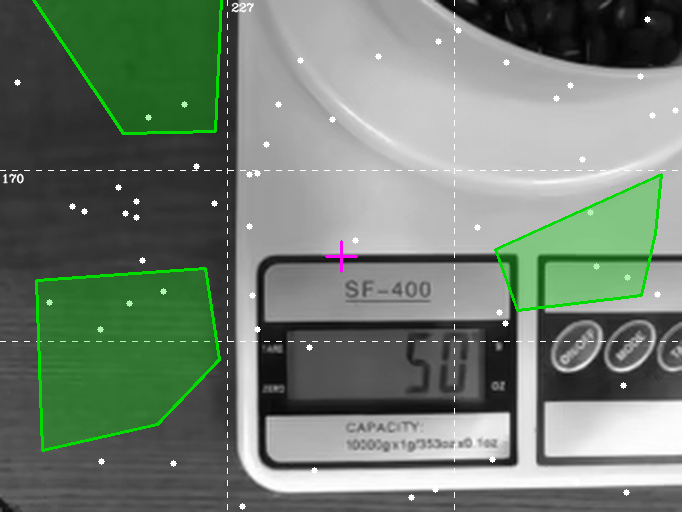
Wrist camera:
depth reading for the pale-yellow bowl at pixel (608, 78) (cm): 13.3
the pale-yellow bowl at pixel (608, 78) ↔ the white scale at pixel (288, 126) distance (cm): 8.8
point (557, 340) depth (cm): 18.9
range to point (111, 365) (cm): 20.5
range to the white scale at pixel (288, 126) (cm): 19.4
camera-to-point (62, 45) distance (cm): 22.2
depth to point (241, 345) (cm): 18.8
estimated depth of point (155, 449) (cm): 20.1
